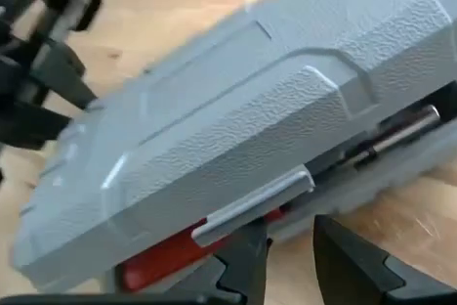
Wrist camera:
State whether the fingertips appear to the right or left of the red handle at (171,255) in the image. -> right
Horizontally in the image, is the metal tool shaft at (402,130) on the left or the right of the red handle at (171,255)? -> right
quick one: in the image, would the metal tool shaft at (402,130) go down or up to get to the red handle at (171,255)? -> down
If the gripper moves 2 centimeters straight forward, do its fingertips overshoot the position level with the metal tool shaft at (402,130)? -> No.
